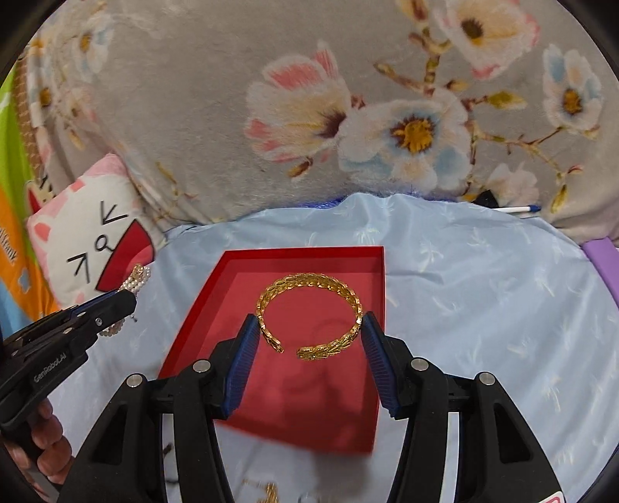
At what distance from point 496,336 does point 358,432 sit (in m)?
0.193

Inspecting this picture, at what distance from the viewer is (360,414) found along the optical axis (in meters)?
0.202

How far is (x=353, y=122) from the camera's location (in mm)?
305

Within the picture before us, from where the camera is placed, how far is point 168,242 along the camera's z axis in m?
0.512

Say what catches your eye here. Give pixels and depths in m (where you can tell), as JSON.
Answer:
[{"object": "open gold cuff bangle", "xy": [310, 281]}, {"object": "pearls", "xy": [135, 281], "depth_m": 0.156}, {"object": "grey floral blanket", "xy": [348, 116], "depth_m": 0.298}]

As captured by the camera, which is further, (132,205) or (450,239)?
(132,205)

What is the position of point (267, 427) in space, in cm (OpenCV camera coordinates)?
(-4.6, 17.7, 20.6)

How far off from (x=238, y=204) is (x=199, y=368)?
45.8cm

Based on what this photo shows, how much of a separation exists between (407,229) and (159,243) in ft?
1.760

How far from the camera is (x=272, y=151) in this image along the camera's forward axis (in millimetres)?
369

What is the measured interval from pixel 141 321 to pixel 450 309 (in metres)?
0.497

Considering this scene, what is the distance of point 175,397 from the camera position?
0.180 ft

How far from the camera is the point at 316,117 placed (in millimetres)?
308

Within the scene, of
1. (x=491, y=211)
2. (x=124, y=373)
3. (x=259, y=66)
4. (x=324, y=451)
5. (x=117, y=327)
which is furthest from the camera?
(x=491, y=211)

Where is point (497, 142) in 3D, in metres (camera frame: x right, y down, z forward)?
(0.294, -0.186, 0.257)

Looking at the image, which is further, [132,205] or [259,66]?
[132,205]

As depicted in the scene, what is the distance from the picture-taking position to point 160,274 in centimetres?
41.9

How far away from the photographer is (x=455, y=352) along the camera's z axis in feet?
0.715
